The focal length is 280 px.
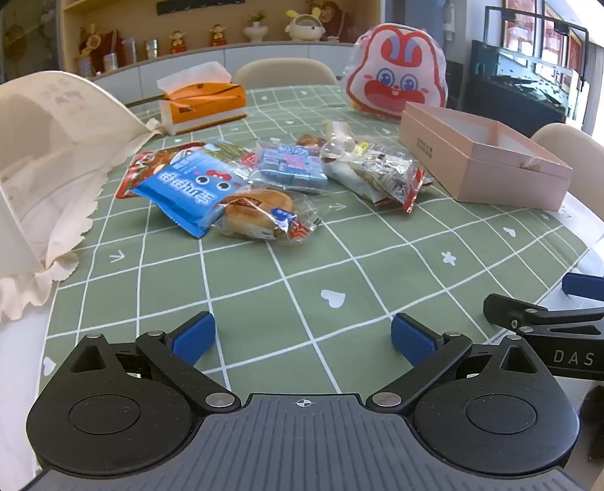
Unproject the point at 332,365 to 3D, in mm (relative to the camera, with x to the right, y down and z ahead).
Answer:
(15, 59, 135)

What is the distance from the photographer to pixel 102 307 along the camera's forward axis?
15.5 centimetres

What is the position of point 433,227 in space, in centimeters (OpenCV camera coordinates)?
(11.2, -1.9, 22.4)

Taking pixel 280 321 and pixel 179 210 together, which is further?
pixel 179 210

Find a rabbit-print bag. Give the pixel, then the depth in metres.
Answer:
(396,76), 0.444 metres

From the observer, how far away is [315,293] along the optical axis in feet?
0.561

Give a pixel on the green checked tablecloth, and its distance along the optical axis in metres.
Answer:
(340, 264), 0.189 metres

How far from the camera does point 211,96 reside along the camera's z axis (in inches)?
17.45

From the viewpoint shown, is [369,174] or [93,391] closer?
[93,391]

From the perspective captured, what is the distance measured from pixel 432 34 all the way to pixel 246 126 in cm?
272.5

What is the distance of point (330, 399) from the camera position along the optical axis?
0.062 m

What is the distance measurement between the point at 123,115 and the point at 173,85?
110 mm

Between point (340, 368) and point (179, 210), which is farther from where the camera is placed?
point (179, 210)

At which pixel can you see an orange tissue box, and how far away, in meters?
(204, 102), 0.432 meters

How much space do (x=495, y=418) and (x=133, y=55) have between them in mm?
1672

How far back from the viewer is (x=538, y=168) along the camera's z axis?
232 mm

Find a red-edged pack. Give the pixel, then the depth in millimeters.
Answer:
(385, 178), 230 millimeters

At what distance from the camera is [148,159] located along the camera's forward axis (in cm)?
31.0

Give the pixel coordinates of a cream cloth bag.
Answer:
(45, 170)

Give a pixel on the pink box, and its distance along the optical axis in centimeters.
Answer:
(479, 159), 23.2 centimeters

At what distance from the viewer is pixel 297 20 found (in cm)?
112.4

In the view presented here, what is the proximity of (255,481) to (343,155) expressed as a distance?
26.8 cm

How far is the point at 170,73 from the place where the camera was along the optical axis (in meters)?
1.016
